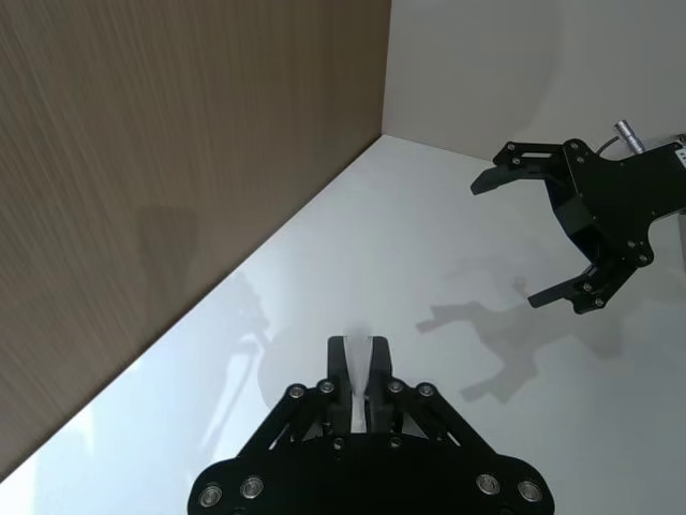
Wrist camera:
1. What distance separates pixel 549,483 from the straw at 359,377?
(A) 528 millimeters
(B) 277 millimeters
B
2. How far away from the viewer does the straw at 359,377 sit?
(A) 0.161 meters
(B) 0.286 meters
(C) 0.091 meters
A
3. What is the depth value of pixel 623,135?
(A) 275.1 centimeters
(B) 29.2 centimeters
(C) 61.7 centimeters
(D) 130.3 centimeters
B
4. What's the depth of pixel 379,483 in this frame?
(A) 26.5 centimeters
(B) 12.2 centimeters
B
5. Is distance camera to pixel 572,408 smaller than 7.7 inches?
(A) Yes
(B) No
B
